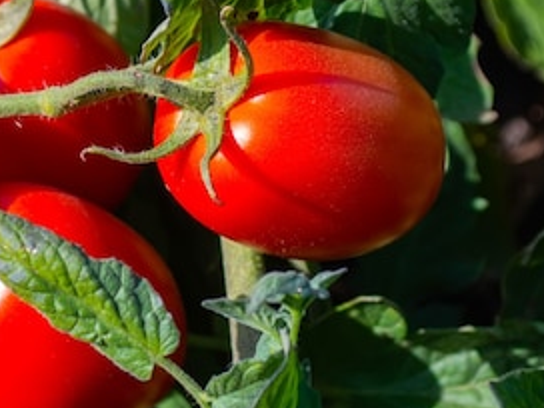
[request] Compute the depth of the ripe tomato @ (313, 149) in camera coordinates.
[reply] roughly 21.3 in
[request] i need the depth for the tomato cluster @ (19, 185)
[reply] roughly 22.7 in
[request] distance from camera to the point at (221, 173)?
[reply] roughly 21.5 in
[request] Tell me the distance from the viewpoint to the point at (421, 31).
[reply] roughly 23.9 in
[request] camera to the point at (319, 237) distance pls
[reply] roughly 21.7 in
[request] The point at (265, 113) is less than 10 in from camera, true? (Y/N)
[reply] N
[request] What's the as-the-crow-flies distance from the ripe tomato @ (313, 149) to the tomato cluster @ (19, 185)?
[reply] roughly 3.0 in
